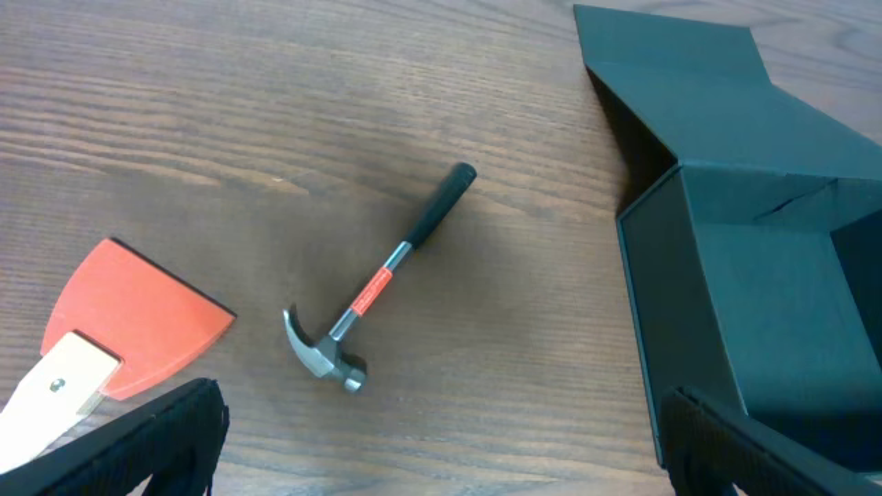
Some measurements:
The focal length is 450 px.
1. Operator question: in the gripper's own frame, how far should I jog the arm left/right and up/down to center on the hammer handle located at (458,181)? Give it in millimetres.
The in-plane displacement from the gripper axis to the hammer handle located at (458,181) amounts to 10mm right and 30mm down.
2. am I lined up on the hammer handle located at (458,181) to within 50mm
yep
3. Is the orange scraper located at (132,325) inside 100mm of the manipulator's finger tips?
nope
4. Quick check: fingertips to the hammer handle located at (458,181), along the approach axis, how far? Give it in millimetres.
Depth-wise, along the approach, the hammer handle located at (458,181) lies in front of the fingers by 253mm.
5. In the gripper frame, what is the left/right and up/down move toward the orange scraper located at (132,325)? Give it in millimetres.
To line the gripper up with the orange scraper located at (132,325) in its own frame, it should move 182mm left and 83mm down.
